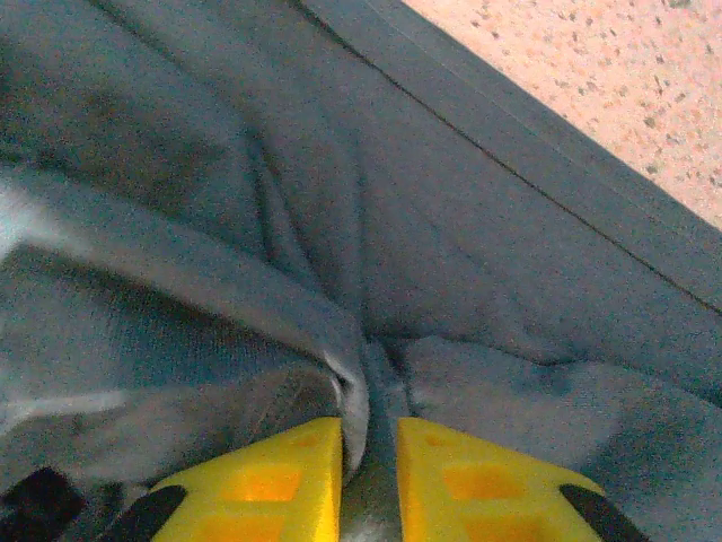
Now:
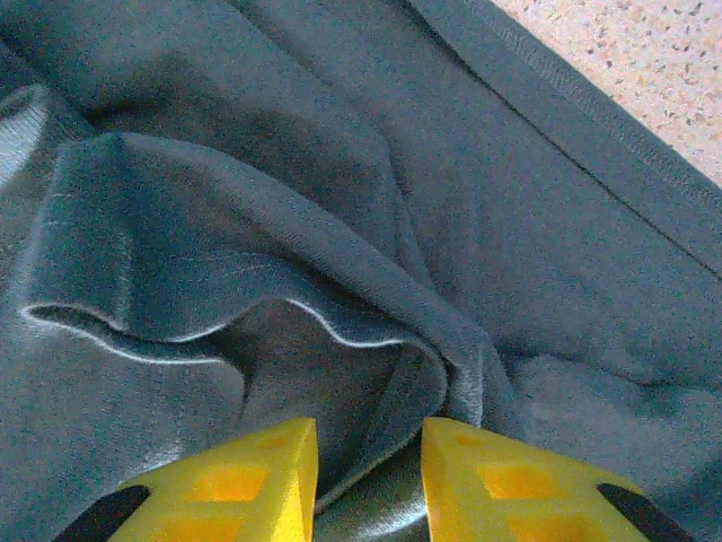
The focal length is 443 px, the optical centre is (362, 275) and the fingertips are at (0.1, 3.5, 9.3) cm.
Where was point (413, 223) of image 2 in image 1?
[285, 204]
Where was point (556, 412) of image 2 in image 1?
[445, 395]
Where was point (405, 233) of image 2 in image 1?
[276, 216]
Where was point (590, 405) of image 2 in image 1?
[483, 386]
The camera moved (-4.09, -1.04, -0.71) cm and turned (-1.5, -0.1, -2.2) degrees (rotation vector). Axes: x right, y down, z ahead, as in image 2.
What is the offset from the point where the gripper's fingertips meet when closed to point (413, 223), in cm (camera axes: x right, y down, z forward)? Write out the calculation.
Same point in image 1: (285, 204)
Lens distortion: small
Without the rotation = (285, 204) rotated by (1.5, 0.1, 2.2) degrees = (288, 189)
Disparity in x = 288 − 413 = -125 px
Pixels from centre = 288 − 362 = -74 px
Depth = (focal length × move right − pixels from centre × move ahead) / disparity = (443 × (-4.09) − (-74) × (-0.71)) / (-125) = (-1811.87 − 52.54) / (-125) = -1864.41 / (-125) = 14.9 cm
Right of the camera = (x − centre x) × depth / focal length = (413 − 362) × 14.9 / 443 = 1.7 cm
Down from the camera = (y − centre y) × depth / focal length = (223 − 275) × 14.9 / 443 = -1.7 cm
From the fingertips = (right, down, depth) − fingertips = (1.7, -1.7, 14.9) − (0.1, 3.5, 9.3) = (1.6, -5.2, 5.6) cm
Between the fingers? no
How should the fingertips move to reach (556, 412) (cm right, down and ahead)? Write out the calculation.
Same point in image 1: (445, 395)
Lens distortion: small
Without the rotation = (445, 395) rotated by (1.5, 0.1, 2.2) degrees = (441, 386)
Disparity in x = 441 − 556 = -115 px
Pixels from centre = 441 − 362 = 79 px
Depth = (focal length × move right − pixels from centre × move ahead) / disparity = (443 × (-4.09) − 79 × (-0.71)) / (-115) = (-1811.87 − (-56.09)) / (-115) = -1755.78 / (-115) = 15.3 cm
Right of the camera = (x − centre x) × depth / focal length = (556 − 362) × 15.3 / 443 = 6.7 cm
Down from the camera = (y − centre y) × depth / focal length = (412 − 275) × 15.3 / 443 = 4.7 cm
From the fingertips = (right, down, depth) − fingertips = (6.7, 4.7, 15.3) − (0.1, 3.5, 9.3) = (6.6, 1.2, 6.0) cm
Between the fingers? no
